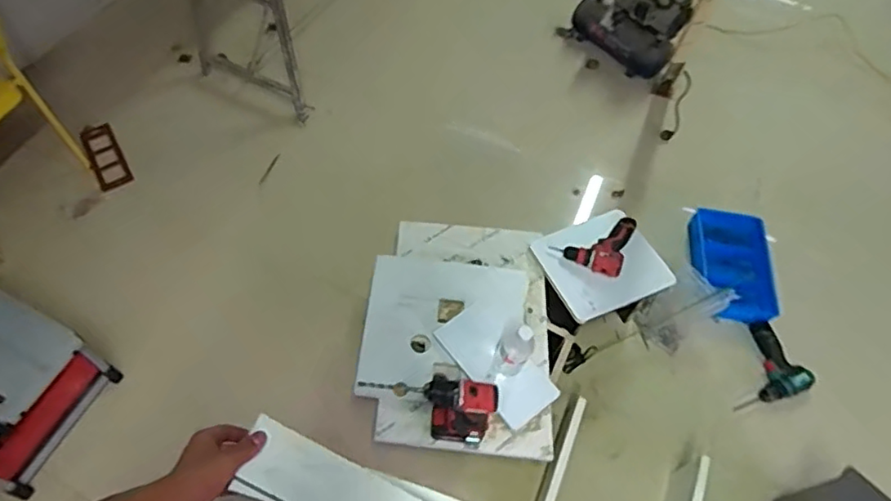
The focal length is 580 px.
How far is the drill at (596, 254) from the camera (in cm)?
154.7
